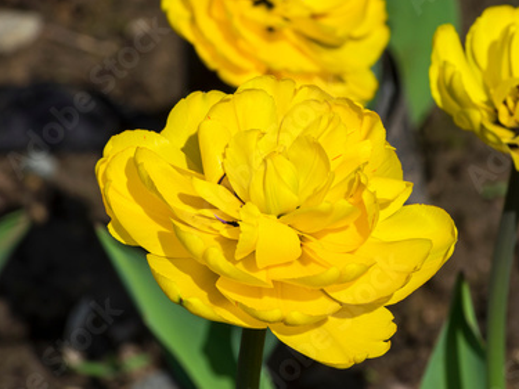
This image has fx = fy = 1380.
<question>Range to the yellow peony tulip flower at (276, 215)?</question>
<answer>roughly 372 mm</answer>
<question>Compare the depth of the yellow petal at (280, 302) and point (503, 111); which is closer to the camera?</question>
<answer>the yellow petal at (280, 302)</answer>
<question>For this image, determine the depth of point (123, 169).</question>
<answer>roughly 380 mm</answer>
<question>Range to point (370, 143)?</question>
<answer>roughly 376 mm</answer>
<question>Estimate depth: point (223, 295).</question>
<answer>roughly 374 mm</answer>
